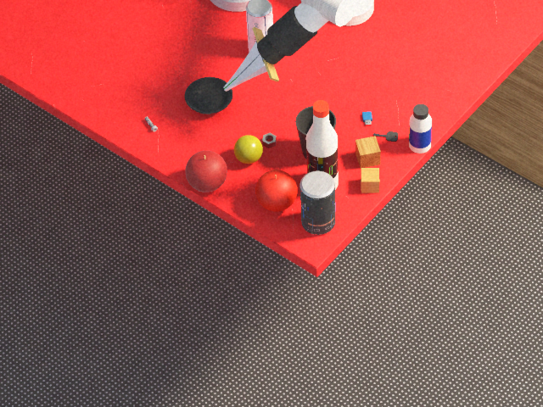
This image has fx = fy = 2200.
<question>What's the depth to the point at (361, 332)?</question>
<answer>503 centimetres.</answer>
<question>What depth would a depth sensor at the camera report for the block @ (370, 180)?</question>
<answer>425 centimetres.</answer>
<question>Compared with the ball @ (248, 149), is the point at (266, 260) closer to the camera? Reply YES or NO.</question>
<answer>NO.</answer>
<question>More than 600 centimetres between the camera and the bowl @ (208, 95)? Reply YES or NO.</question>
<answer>NO.</answer>
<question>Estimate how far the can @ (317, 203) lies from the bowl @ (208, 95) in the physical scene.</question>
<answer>43 centimetres.</answer>
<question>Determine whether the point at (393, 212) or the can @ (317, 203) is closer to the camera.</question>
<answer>The can @ (317, 203).</answer>
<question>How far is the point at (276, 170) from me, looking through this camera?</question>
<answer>423 centimetres.</answer>
